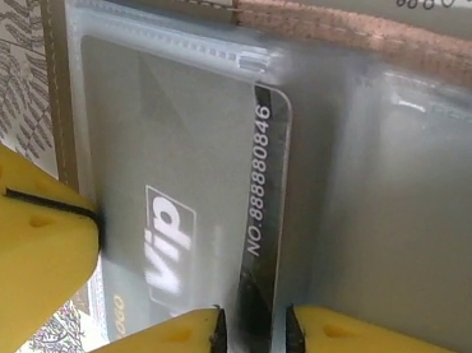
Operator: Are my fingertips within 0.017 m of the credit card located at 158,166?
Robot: no
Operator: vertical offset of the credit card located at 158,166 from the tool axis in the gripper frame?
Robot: 0.025 m up
